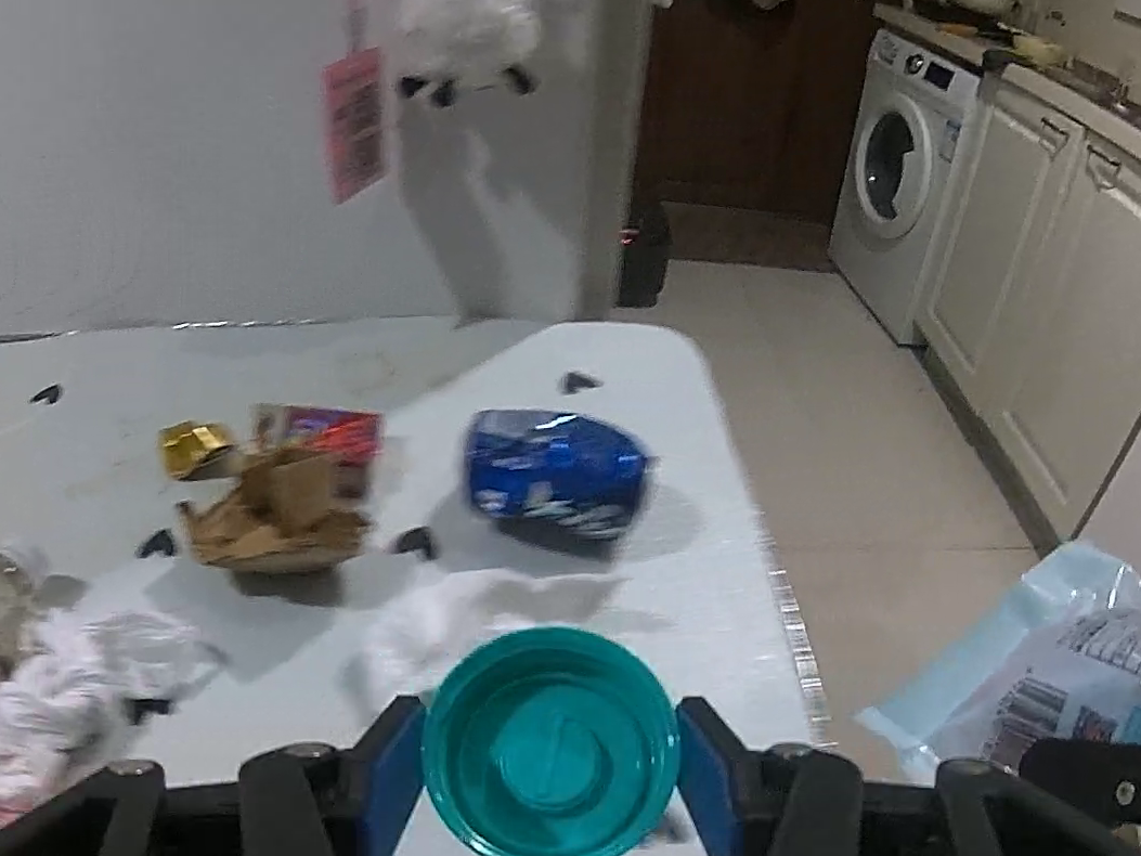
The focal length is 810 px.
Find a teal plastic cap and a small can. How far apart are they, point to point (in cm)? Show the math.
Teal plastic cap: at (549, 747), depth ≈ 14.5 cm
Small can: at (573, 472), depth ≈ 43.5 cm
Difference across the image ≈ 7.1 cm
Depth difference = 43.5 − 14.5 = 29.0 cm
Distance = √(difference across the image² + depth difference²) = √(7.1² + 29.0²) = 29.9 cm
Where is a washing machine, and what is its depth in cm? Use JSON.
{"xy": [917, 101], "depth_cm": 182.5}
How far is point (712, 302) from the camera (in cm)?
224.4
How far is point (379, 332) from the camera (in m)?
0.617
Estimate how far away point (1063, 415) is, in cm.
142.9
